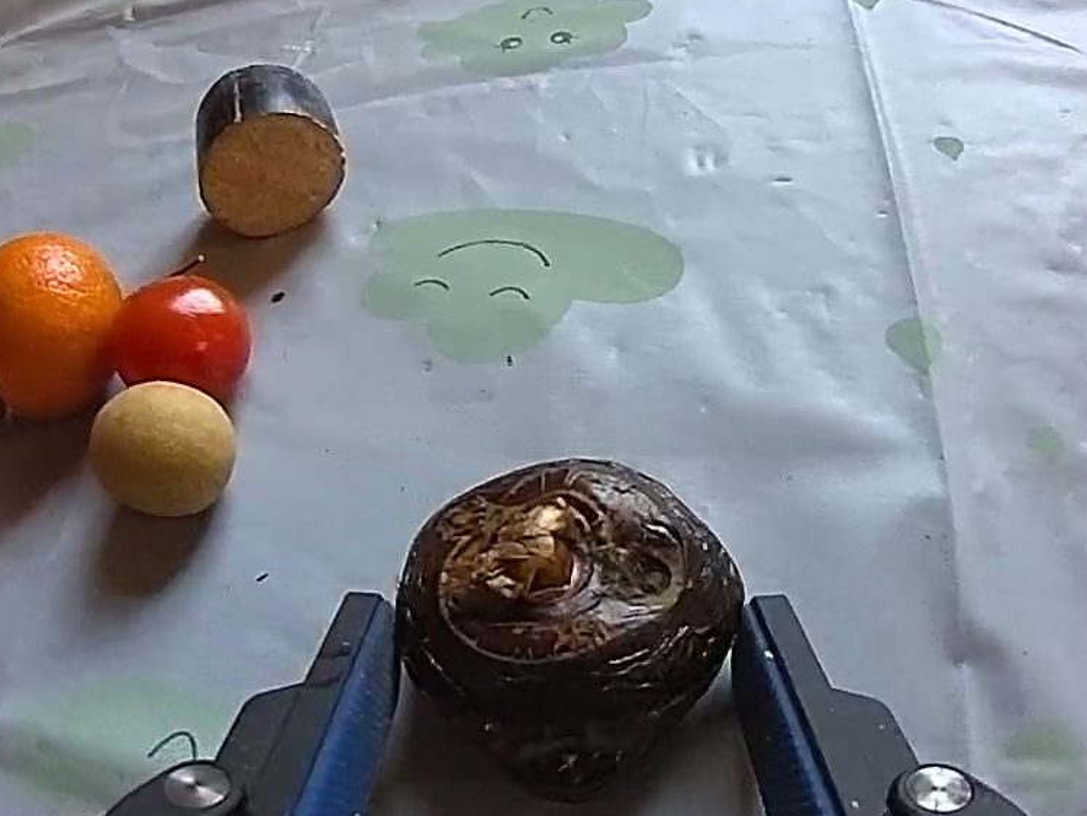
[request] Name the side of the dark round fruit at pixel (565,622) where the tomato at pixel (178,328) isn't, left or right.
[A] left [B] right
[reply] B
[request] If this photo were flipped top to bottom, would the tomato at pixel (178,328) appear to the left or right of the dark round fruit at pixel (565,622)?
[A] right [B] left
[reply] B
